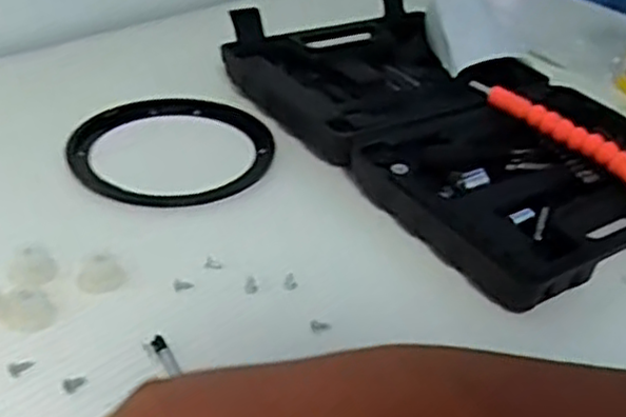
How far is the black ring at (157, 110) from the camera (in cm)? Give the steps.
Opposite edges: (65, 152), (275, 152)
Physical span ≈ 14.1 cm
Apparent span = 275 - 65 = 210 px
Focal length ≈ 780 px
Distance = focal length · physical span / apparent span = 780 · 14.1 / 210 = 52.4 cm
